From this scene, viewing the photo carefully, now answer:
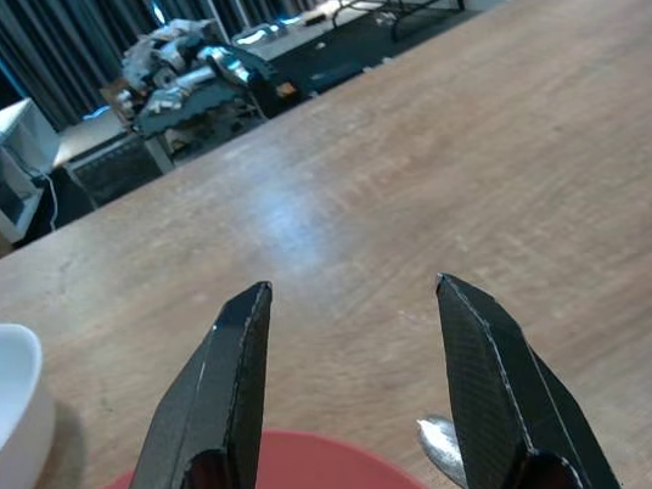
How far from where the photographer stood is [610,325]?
0.20 meters

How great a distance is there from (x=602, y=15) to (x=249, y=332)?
0.50 metres

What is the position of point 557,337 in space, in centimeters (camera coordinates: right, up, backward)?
(9.3, -3.7, -20.1)

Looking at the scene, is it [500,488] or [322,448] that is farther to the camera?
[322,448]

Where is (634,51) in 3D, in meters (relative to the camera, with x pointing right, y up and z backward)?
(0.230, 0.144, -0.368)

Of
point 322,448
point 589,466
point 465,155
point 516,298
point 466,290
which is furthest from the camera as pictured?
point 465,155

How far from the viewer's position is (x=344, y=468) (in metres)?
0.17

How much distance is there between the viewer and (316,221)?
1.124 feet

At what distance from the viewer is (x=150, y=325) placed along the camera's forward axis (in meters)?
0.32

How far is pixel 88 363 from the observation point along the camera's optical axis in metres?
0.31

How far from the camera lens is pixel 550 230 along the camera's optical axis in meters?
0.25

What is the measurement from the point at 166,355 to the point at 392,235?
15.1cm

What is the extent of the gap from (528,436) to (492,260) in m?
0.19

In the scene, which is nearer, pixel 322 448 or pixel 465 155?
pixel 322 448

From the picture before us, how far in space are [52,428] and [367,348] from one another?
0.17m

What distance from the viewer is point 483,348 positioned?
82 millimetres

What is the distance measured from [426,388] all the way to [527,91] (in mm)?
273

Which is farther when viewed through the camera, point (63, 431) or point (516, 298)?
point (63, 431)

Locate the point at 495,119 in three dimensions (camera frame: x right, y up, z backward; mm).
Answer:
(125, 92, -364)

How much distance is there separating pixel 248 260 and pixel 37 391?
0.14 metres

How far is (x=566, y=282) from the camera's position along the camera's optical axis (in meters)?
0.22

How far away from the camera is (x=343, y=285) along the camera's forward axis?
0.915 feet

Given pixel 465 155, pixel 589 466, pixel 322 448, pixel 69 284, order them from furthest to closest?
pixel 69 284
pixel 465 155
pixel 322 448
pixel 589 466
